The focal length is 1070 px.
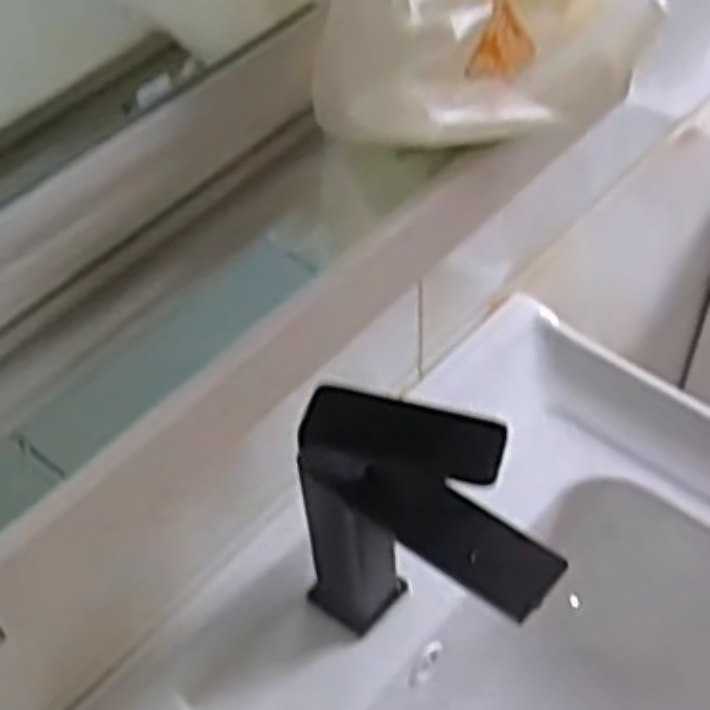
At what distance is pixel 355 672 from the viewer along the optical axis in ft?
2.13

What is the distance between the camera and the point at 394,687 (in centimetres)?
65.4

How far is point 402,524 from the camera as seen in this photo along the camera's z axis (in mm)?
535

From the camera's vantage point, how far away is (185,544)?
24.96 inches

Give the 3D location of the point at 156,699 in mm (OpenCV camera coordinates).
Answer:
(-118, 204, 616)

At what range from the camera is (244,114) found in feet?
1.52

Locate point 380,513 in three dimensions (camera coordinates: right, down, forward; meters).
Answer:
(0.013, 0.082, 0.539)

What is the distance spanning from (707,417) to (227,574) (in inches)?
13.23

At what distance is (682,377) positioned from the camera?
123.6 centimetres

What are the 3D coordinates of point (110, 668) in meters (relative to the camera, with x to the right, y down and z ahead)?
(-0.142, 0.183, 0.607)

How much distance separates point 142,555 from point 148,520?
0.02m

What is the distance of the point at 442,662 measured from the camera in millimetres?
690

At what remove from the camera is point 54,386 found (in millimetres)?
464

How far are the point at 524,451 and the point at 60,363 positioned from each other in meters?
0.38

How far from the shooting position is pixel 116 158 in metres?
0.43
